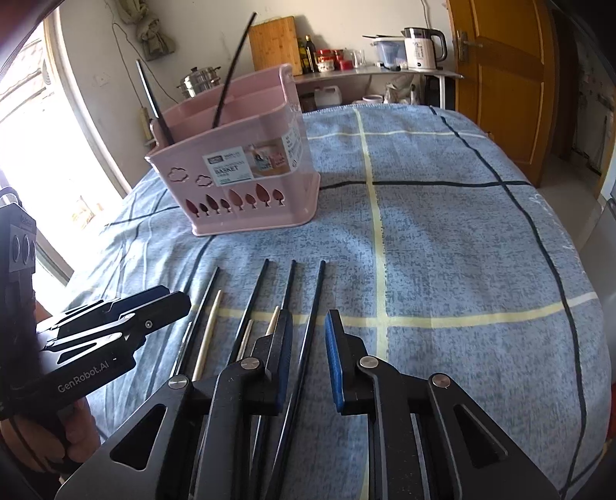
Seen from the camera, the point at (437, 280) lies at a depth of 15 centimetres.
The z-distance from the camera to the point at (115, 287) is 23 centimetres.
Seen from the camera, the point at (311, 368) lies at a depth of 13 centimetres.
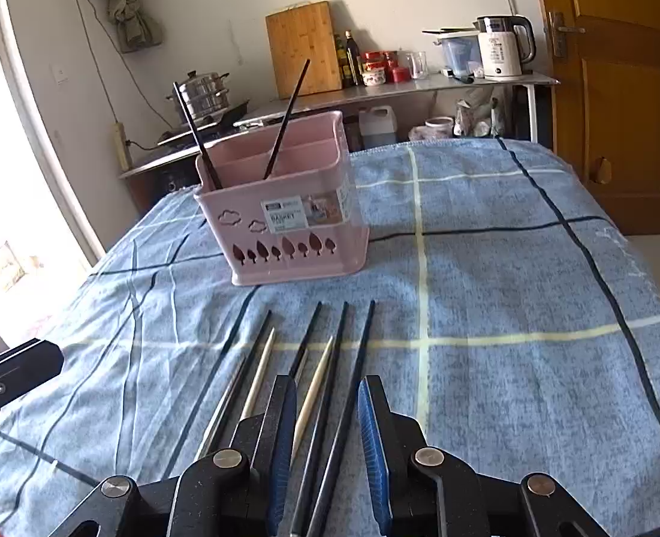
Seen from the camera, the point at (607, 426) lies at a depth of 16 centimetres.
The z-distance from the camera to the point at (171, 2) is 140 centimetres.
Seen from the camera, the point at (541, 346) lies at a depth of 22 centimetres.
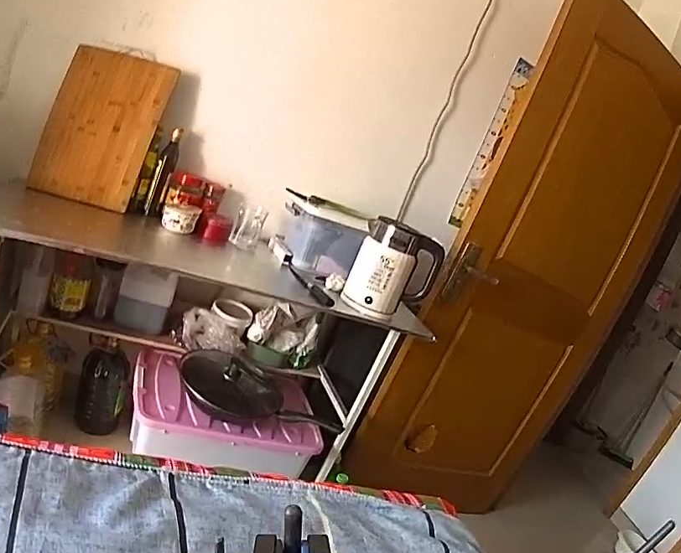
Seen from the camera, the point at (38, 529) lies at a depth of 35 centimetres.
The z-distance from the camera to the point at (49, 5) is 115 centimetres.
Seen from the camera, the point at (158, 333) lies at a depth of 144 centimetres.
